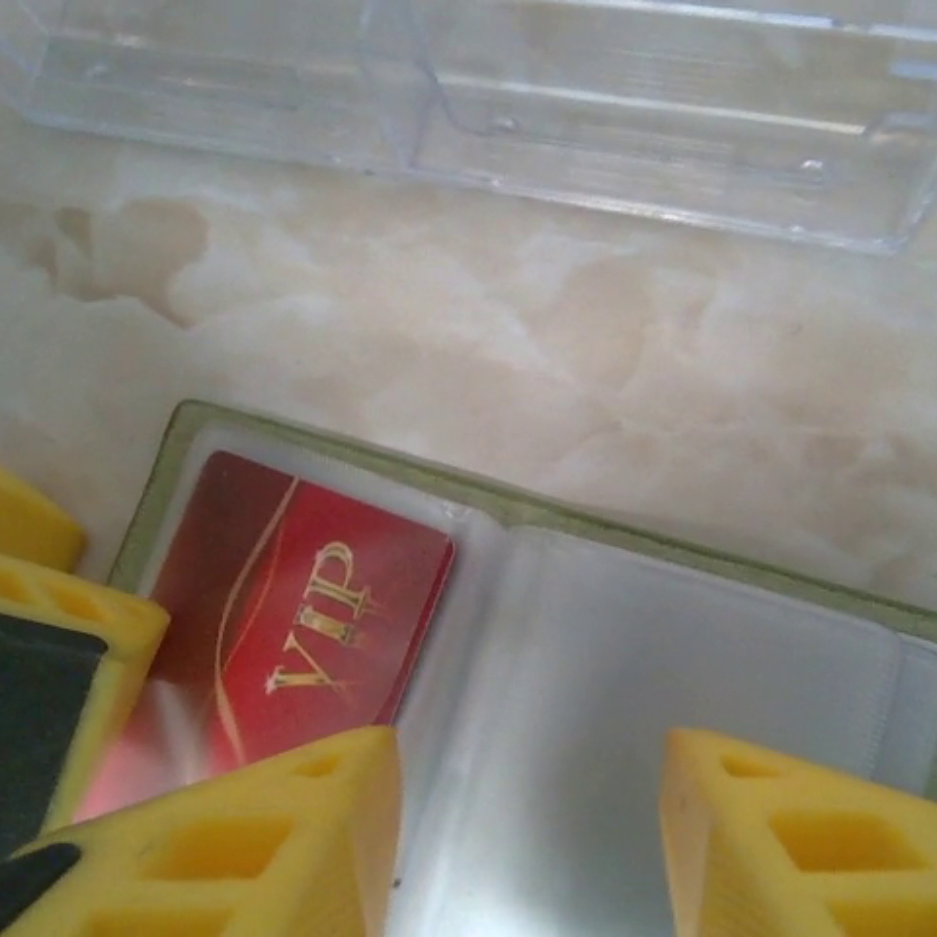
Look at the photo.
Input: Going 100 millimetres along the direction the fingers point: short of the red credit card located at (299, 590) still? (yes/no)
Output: No
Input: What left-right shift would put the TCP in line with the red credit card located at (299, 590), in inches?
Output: left: 1.6
